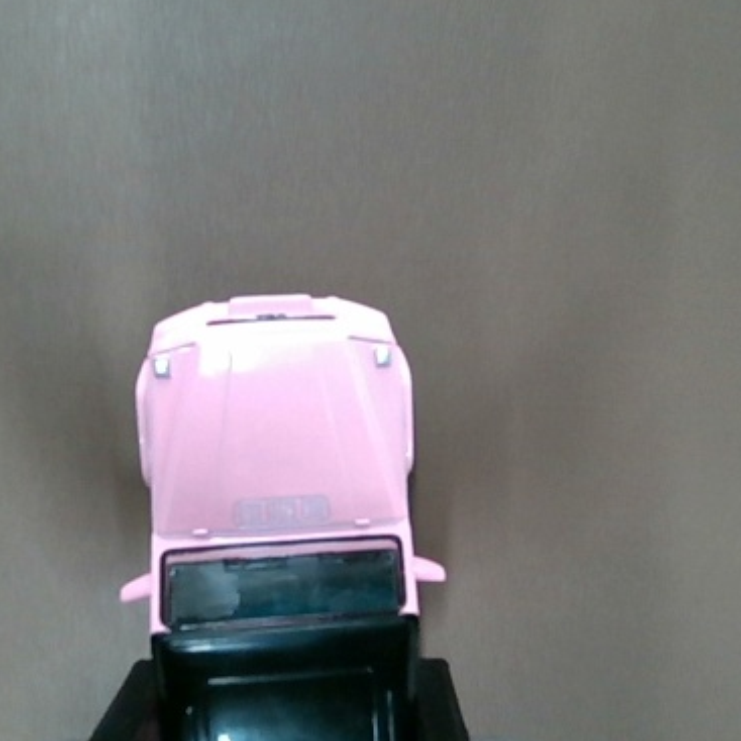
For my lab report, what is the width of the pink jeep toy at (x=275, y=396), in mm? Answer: 49
